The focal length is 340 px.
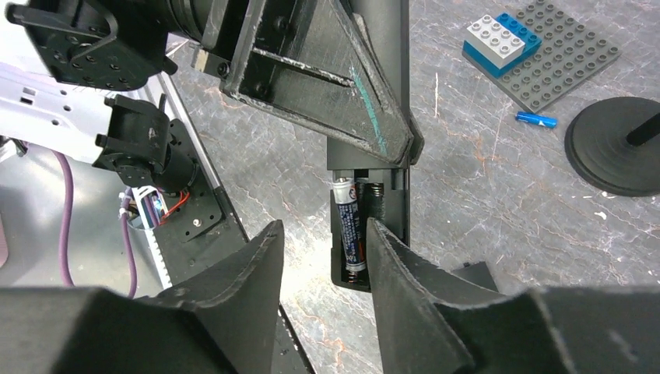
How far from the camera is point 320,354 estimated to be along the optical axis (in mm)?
373

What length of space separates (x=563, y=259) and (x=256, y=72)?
0.36 metres

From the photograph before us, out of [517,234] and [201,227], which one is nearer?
[517,234]

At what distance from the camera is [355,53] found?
14.0cm

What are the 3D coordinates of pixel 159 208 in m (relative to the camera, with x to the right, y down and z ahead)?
(-0.248, 0.031, 0.490)

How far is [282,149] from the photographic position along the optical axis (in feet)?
1.56

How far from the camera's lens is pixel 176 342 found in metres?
0.05

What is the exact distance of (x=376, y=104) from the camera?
0.447 ft

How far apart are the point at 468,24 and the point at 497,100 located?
129mm

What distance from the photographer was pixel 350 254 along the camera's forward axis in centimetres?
15.1

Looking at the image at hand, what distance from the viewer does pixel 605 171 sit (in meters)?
0.35

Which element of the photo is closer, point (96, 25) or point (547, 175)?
point (96, 25)

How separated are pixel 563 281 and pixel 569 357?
0.39 m

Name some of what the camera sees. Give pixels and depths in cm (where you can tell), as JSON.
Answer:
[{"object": "table", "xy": [482, 195], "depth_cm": 38.9}, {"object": "remote control", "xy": [383, 222]}, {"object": "grey baseplate", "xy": [560, 62], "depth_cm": 41.2}]

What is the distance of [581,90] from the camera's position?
0.40 m

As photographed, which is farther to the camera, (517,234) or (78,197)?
(78,197)

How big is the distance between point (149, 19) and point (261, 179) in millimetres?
267

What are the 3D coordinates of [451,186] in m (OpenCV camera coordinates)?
(0.147, -0.001, 0.401)
